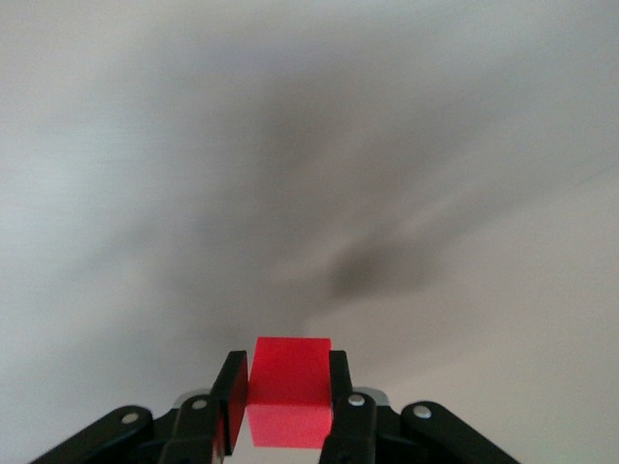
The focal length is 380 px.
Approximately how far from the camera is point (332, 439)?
9.1 cm

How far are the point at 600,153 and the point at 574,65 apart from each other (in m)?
0.047

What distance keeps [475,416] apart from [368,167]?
22.6 centimetres

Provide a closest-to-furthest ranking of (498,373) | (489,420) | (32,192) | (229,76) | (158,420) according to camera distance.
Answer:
(158,420)
(229,76)
(32,192)
(498,373)
(489,420)

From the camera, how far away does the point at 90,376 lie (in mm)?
284

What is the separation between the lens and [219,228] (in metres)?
0.212

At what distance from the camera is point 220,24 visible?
0.524ft

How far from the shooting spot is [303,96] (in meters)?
0.174

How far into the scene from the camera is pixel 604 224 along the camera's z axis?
7.94 inches

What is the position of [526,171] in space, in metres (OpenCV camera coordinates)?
(0.109, -0.031, 0.188)

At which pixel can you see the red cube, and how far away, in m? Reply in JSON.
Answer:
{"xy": [290, 391], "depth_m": 0.155}

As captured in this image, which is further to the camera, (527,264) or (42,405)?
(42,405)

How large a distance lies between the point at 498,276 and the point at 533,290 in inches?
1.01

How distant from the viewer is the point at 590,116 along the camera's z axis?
173 millimetres

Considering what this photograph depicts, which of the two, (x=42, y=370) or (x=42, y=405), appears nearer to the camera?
(x=42, y=370)

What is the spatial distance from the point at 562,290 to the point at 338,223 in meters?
0.144

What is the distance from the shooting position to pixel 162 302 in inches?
9.54

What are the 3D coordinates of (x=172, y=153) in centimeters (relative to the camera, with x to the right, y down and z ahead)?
(-7.1, -4.1, 19.0)
